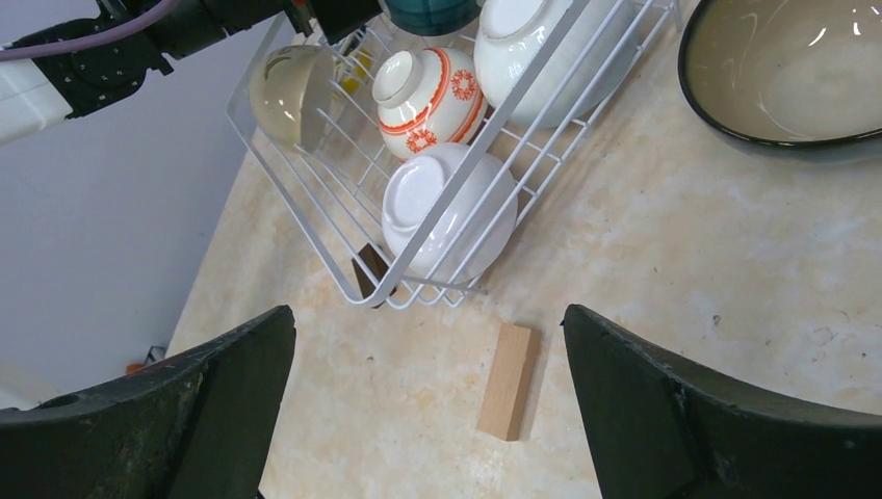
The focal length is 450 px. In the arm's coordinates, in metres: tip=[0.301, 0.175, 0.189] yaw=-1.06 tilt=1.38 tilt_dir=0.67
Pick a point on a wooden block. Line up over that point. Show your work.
Wooden block: pixel (516, 353)
Spot straight below the gripper: (615, 385)
Gap right in the image ~ -0.058 m
Gap up in the image ~ 0.025 m
Image right, in the arm's axes = (cos(yaw), sin(yaw)) = (cos(-1.06), sin(-1.06)) = (0.489, -0.872)
Image up, in the arm's axes = (-sin(yaw), cos(yaw)) = (0.872, 0.489)
Move = gap right * image right + gap up * image up = -0.058 * (0.489, -0.872) + 0.025 * (0.872, 0.489) = (-0.007, 0.063) m
Target = tip + move = (0.301, 0.175) + (-0.007, 0.063) = (0.294, 0.238) m
Distance to move = sqrt((-0.007)**2 + 0.063**2) = 0.063 m
Lined up to begin with (within 0.02 m)? 0.063 >= 0.02, so no
